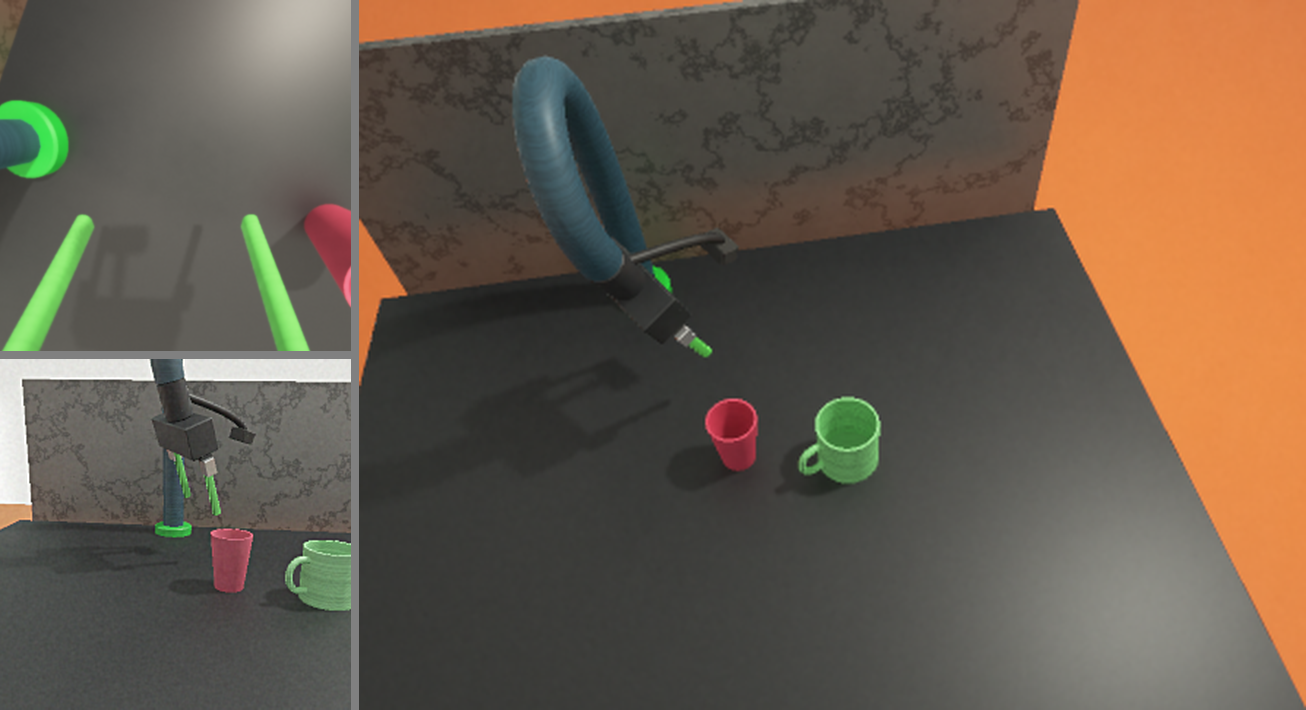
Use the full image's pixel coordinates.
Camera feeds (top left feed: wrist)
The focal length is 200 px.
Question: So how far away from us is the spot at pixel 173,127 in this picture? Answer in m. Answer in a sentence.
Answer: Along the camera's viewing axis, the spot at pixel 173,127 is 0.225 metres out.

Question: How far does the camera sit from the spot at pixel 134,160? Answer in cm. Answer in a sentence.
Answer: The camera sees the spot at pixel 134,160 at a depth of 24.3 centimetres.

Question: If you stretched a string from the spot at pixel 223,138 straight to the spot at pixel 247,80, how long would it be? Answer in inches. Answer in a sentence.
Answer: The 3D distance between the spot at pixel 223,138 and the spot at pixel 247,80 comes to 2.4 inches.

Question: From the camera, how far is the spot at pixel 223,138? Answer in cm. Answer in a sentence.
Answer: The z-distance from the camera to the spot at pixel 223,138 is 21.8 centimetres.

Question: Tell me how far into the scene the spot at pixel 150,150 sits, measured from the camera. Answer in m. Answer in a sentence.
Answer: From the lens, the spot at pixel 150,150 is about 0.236 metres away.

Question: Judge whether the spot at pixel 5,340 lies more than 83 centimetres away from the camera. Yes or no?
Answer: No

